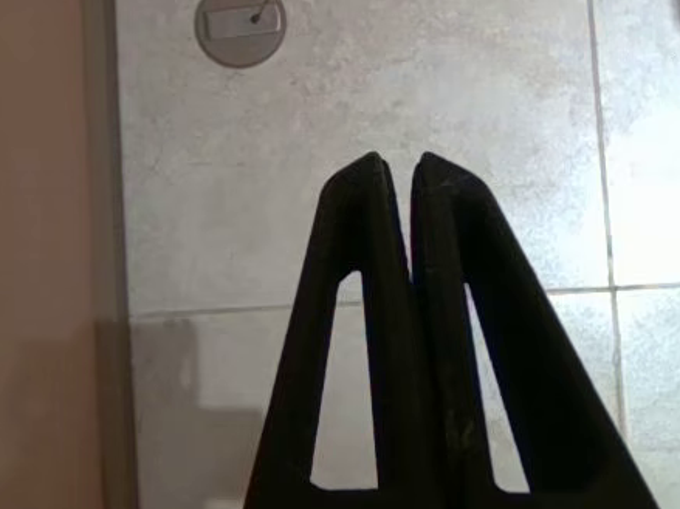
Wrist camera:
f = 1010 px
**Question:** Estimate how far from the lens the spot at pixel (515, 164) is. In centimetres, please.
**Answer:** I'd say 63.0 centimetres.

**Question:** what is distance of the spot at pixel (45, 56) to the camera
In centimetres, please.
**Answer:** Roughly 52.4 centimetres from the viewpoint.

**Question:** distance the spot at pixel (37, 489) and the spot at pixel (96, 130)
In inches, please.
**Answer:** 8.6 inches or so.

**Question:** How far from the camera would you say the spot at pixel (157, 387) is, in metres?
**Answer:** I'd say 0.637 metres.

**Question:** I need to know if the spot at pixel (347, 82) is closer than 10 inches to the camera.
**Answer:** no

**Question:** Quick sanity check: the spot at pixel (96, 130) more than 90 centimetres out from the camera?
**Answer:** no

